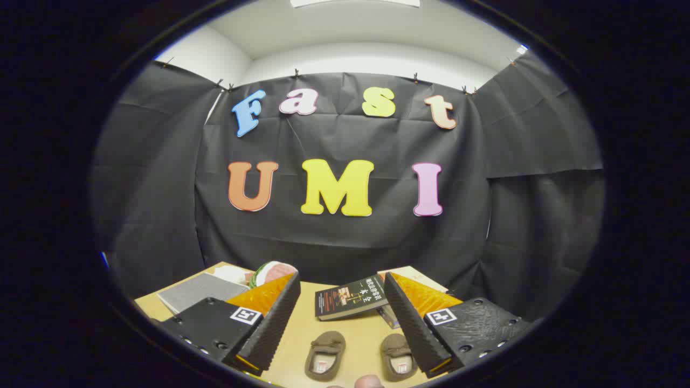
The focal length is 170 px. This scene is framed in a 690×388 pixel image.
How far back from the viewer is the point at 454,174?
2.786 feet

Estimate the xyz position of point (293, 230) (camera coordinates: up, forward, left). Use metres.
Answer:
(-0.197, 0.850, 0.291)

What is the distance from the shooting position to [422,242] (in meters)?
0.838

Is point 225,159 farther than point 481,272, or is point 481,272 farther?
point 225,159

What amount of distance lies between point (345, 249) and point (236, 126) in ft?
3.656

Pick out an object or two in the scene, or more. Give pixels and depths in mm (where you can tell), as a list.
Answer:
- grey flat box (197, 291)
- dark book (351, 297): 495 mm
- wooden table (307, 334)

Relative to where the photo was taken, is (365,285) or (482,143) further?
(482,143)

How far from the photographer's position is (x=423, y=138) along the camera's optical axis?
0.859 metres

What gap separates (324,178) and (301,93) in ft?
2.175

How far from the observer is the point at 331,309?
451 millimetres

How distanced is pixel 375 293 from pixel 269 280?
378mm

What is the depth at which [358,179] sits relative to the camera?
0.856m

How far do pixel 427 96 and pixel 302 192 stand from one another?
106.1 centimetres

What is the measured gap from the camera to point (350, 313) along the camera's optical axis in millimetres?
419

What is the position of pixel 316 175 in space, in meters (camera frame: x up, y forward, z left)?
(0.122, 0.860, 0.168)

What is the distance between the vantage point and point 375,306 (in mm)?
423

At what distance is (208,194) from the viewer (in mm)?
820
